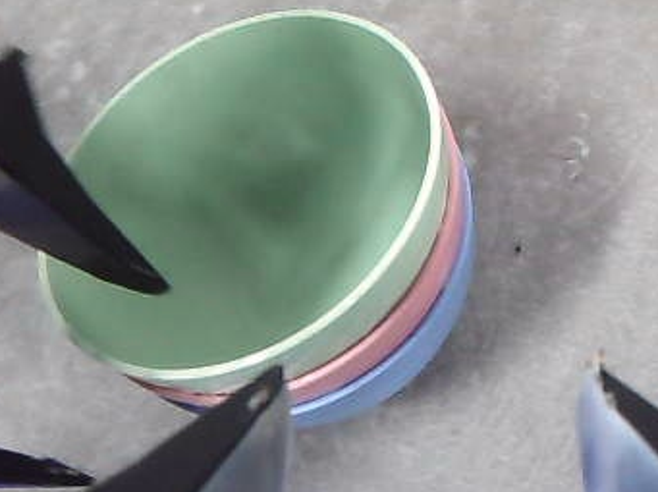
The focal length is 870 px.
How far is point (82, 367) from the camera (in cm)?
40.8
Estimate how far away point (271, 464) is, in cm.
11.5
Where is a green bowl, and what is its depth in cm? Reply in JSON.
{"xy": [273, 163], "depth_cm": 36.5}
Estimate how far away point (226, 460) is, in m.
0.097
